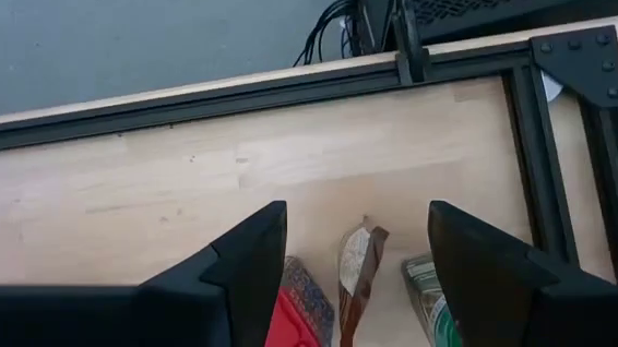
Query: Tell me how much farther the gripper must advance to line up with the brown sachet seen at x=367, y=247.
Result: 5.3 cm
Query: For alignment with the brown sachet, what lateral step should the arm take?
Result: 1.1 cm right
